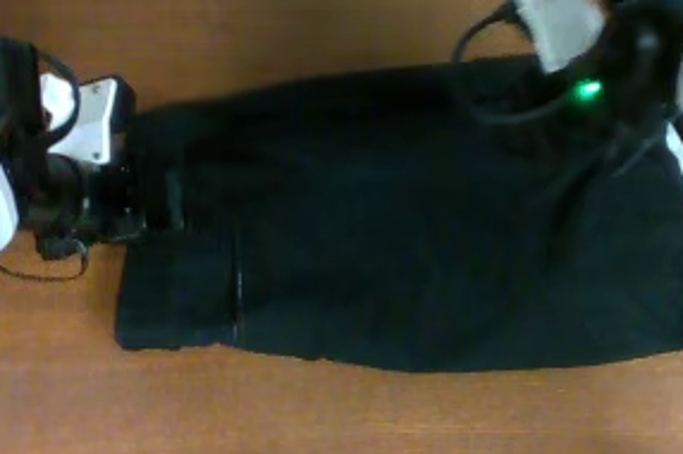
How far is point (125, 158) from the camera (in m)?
0.80
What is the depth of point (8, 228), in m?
0.63
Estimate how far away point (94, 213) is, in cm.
78.6
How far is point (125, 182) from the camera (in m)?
0.80
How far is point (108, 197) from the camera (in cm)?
79.8
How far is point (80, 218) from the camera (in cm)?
77.5
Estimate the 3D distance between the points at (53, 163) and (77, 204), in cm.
3.3
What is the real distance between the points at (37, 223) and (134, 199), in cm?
7.7
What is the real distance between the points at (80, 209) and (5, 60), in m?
0.12
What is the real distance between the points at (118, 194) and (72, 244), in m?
0.05
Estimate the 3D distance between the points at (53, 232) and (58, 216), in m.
0.02
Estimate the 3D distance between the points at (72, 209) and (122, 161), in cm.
5.8
